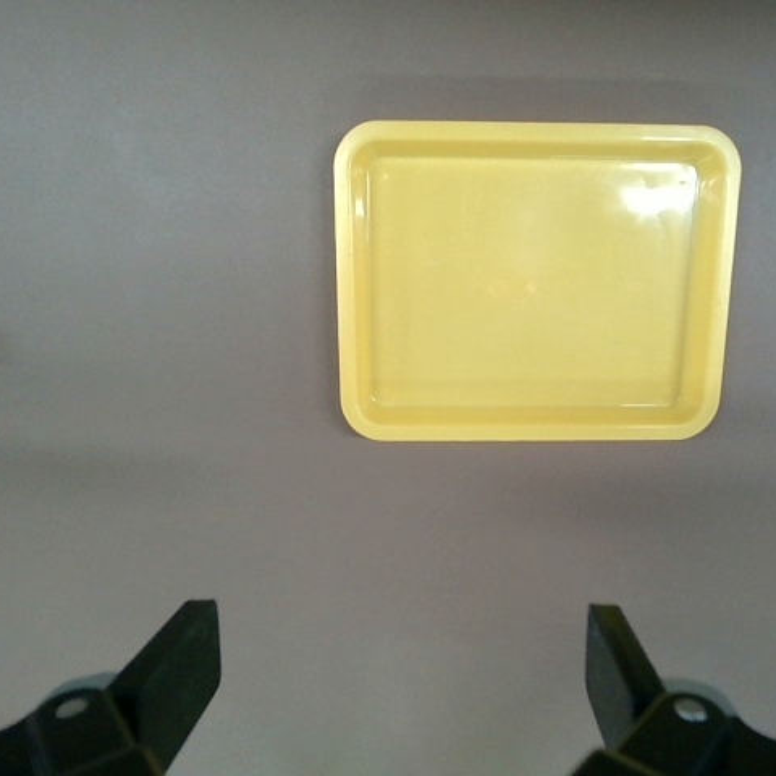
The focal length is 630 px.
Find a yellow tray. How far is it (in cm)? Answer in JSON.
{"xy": [534, 270], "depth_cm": 54.9}
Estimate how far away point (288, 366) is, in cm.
56.1
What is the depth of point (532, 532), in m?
0.598
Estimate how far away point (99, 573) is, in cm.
59.6
